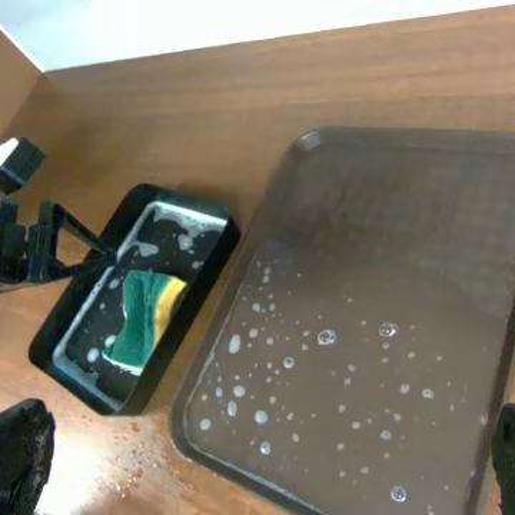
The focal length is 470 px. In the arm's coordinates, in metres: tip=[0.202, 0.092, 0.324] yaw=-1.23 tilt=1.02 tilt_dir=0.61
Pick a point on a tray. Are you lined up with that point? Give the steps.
Tray: pixel (346, 385)
Where the gripper would land if lowered straight down: (439, 502)
Offset right in the image ~ -0.066 m
Offset up in the image ~ 0.098 m
Image right, in the arm's axes = (cos(yaw), sin(yaw)) = (cos(-1.23), sin(-1.23)) = (0.334, -0.942)
Image up, in the arm's axes = (-sin(yaw), cos(yaw)) = (0.942, 0.334)
Move = offset right * image right + offset up * image up = -0.066 * (0.334, -0.942) + 0.098 * (0.942, 0.334) = (0.070, 0.095) m
Goal = tip + move = (0.202, 0.092) + (0.070, 0.095) = (0.272, 0.187) m
Distance to move = sqrt(0.070**2 + 0.095**2) = 0.118 m
Lined up (within 0.02 m)? 0.118 >= 0.02, so no
